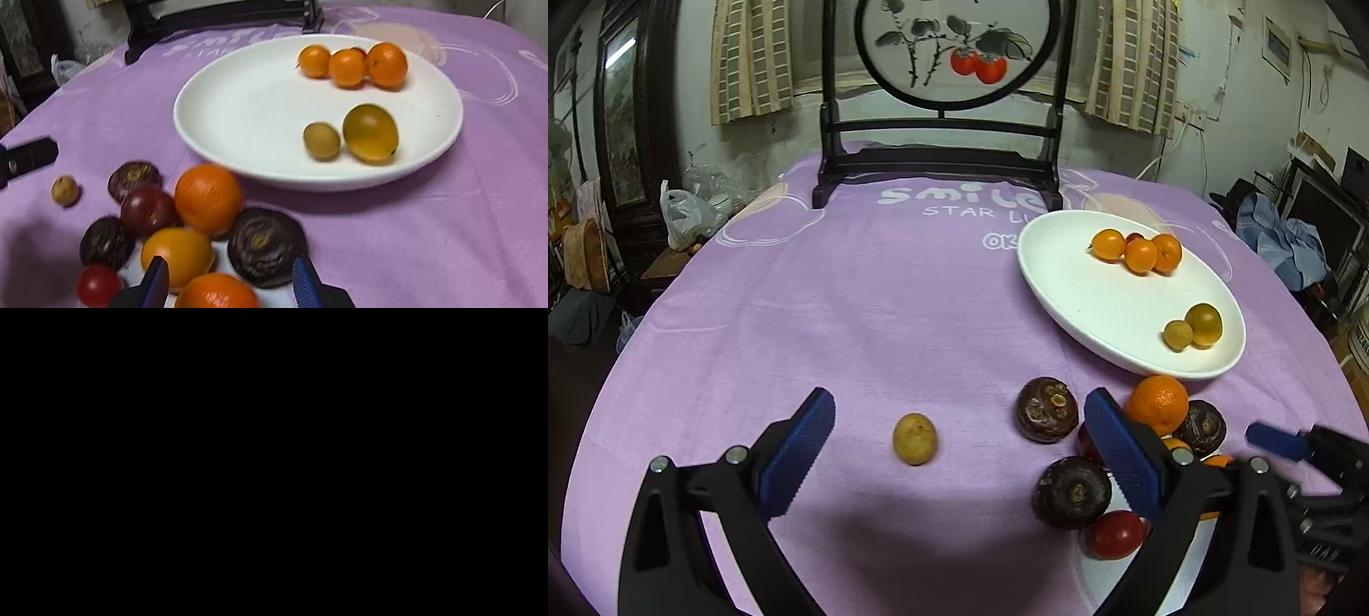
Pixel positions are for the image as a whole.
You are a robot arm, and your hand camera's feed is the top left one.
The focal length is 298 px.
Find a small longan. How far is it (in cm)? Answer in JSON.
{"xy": [322, 142], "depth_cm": 19.2}
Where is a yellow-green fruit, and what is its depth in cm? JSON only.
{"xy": [371, 133], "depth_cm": 17.4}
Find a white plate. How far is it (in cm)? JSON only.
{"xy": [237, 114], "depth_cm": 27.4}
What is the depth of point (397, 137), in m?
0.172
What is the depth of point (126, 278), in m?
0.181
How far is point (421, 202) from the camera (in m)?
0.167
